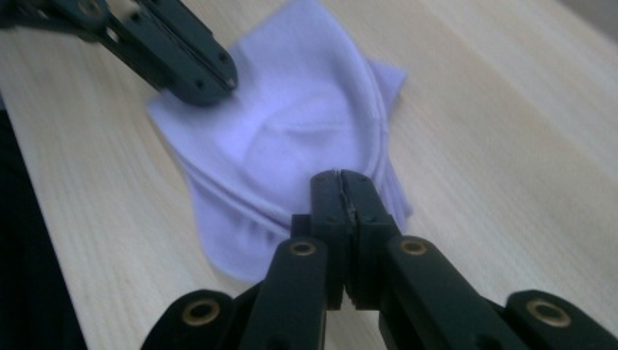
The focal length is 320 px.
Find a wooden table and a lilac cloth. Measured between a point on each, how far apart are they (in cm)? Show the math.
Wooden table: at (512, 146), depth ≈ 11.7 cm
Lilac cloth: at (292, 139), depth ≈ 11.4 cm
Gap in the image plane ≈ 8.2 cm
Depth gap = 11.7 − 11.4 = 0.3 cm
Distance = √(gap in the image plane² + depth gap²) = √(8.2² + 0.3²) = 8.2 cm
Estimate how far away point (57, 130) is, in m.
0.14
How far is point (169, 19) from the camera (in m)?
0.10
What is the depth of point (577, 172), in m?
0.11
